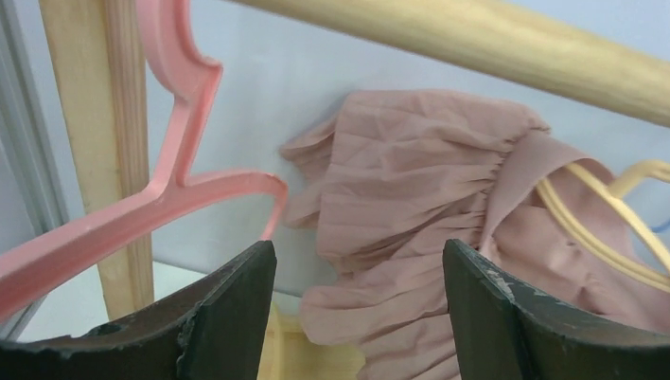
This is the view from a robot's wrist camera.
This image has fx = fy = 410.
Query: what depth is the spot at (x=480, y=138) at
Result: It's roughly 27.5cm from the lens.
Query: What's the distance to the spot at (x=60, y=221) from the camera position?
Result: 57.5cm or so.
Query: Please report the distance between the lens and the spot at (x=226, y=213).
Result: Estimated at 56.0cm.
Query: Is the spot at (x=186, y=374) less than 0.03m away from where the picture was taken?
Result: No.
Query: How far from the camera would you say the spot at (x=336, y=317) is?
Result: That's 35.6cm.
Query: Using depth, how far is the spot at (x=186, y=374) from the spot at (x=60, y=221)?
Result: It's about 60.2cm.
